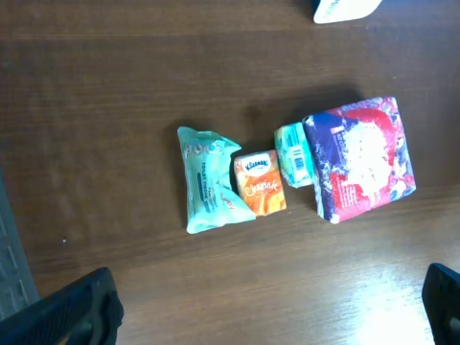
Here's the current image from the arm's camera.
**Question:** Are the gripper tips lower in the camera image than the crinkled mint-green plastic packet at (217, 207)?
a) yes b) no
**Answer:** a

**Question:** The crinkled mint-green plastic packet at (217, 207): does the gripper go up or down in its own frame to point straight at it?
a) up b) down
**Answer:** b

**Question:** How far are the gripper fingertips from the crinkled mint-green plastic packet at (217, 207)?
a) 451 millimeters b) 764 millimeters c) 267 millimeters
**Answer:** c

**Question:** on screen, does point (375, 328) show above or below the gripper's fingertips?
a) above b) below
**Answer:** b

